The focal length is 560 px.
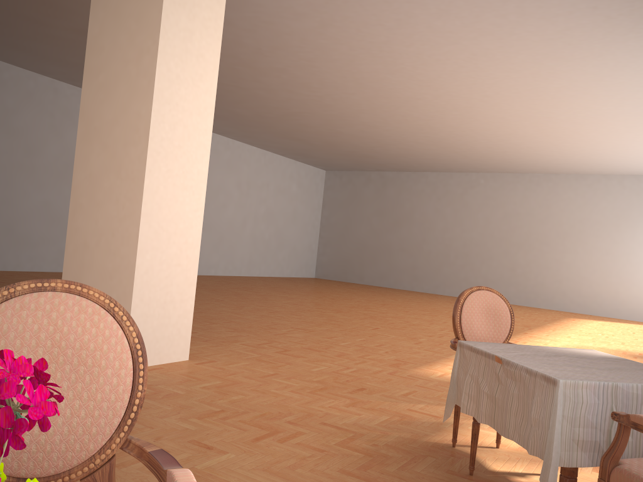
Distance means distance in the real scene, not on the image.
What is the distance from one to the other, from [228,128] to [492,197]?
330 inches

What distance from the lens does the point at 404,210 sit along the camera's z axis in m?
18.9

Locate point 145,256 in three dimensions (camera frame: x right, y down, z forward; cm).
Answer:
(-135, 7, 426)

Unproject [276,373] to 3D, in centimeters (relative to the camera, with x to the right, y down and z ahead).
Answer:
(-37, 103, 457)

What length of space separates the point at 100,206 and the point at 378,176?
15.7 m

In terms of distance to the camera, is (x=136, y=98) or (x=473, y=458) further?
(x=136, y=98)

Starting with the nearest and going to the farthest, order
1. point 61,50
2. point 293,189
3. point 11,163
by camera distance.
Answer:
point 61,50 < point 11,163 < point 293,189

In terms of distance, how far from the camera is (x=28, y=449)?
1.06 meters

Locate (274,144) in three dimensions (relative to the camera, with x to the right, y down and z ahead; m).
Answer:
(-1.37, -3.04, 16.30)

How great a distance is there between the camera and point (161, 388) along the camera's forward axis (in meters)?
3.78

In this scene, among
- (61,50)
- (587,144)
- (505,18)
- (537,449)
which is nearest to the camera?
(537,449)

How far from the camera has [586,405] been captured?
1979 millimetres

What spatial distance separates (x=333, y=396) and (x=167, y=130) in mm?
2389

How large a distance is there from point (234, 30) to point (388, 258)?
40.5ft

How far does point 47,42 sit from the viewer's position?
30.2 ft

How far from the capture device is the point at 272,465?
2.65 meters

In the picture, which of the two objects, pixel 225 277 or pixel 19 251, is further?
pixel 225 277

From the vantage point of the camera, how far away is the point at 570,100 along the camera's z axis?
941cm

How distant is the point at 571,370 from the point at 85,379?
182cm

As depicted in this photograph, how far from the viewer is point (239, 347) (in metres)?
5.54

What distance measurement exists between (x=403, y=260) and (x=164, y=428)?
1625 centimetres

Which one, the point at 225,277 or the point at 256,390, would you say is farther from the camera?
the point at 225,277

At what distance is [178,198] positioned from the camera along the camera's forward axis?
177 inches
